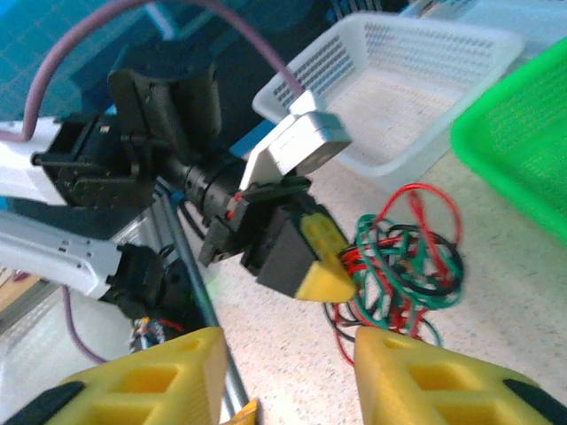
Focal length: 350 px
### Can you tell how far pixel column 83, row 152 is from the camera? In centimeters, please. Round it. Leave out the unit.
26

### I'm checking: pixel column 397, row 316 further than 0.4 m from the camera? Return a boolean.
false

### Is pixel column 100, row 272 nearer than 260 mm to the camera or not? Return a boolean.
false

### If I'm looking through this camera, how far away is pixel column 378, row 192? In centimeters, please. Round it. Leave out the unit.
51

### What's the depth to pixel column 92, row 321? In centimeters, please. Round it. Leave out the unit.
66

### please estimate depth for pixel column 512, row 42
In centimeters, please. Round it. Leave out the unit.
41

